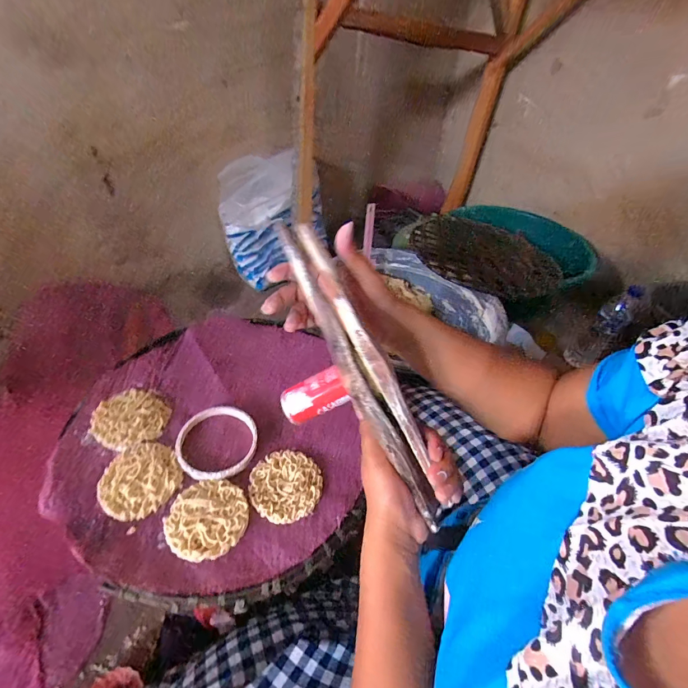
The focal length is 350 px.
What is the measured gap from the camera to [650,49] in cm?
64.0

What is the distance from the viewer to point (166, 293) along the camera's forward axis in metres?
0.930

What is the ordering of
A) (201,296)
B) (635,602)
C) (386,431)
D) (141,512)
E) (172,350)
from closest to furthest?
(635,602)
(386,431)
(141,512)
(172,350)
(201,296)

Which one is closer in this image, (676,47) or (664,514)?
(664,514)

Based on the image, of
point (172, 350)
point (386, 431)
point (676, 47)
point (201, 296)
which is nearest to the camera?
point (386, 431)

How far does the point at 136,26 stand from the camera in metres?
0.651

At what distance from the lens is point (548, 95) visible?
826 mm

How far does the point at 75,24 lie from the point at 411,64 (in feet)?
2.182

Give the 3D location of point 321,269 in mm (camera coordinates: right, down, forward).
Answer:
(-19, -63, 293)

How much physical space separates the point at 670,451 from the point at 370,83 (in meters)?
1.008

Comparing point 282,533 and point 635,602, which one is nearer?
point 635,602

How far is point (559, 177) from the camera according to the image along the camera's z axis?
1027 millimetres

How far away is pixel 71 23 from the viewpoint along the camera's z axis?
0.606m

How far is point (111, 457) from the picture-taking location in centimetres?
37.5

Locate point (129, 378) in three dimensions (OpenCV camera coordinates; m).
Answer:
(-0.278, 0.045, 0.452)

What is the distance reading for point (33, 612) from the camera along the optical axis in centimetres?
45.3

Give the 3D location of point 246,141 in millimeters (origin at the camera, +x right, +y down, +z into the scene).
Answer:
(-242, -505, 869)

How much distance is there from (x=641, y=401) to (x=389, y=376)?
169mm

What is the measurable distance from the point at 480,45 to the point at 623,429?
0.981m

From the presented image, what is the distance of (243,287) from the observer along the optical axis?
3.308 ft

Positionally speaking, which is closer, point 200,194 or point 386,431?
point 386,431

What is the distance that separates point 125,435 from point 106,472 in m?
0.044

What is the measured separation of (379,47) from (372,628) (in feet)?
3.255
